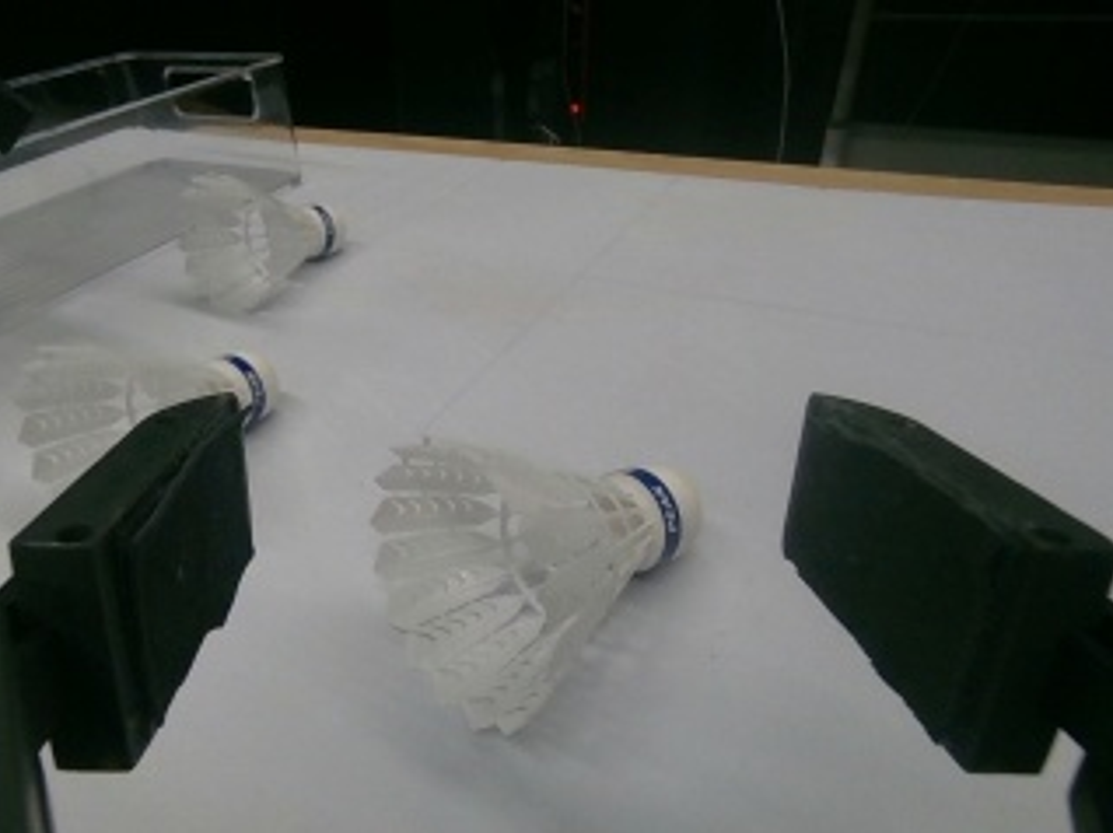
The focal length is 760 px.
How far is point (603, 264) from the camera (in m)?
0.359
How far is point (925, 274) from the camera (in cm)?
32.5
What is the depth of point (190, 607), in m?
0.080
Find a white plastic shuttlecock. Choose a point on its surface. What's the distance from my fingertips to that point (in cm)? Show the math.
Where the fingertips would meet: pixel (517, 464), depth ≈ 11.2 cm
White plastic shuttlecock: pixel (554, 523), depth ≈ 15.3 cm
Ahead = object depth - fingertip depth = 15.3 - 11.2 = 4.1 cm
Right of the fingertips ≈ 1.1 cm
Down from the fingertips ≈ 1.4 cm
Total distance = sqrt(ahead^2 + right^2 + down^2) = sqrt(4.1^2 + 1.1^2 + 1.4^2) = 4.5 cm
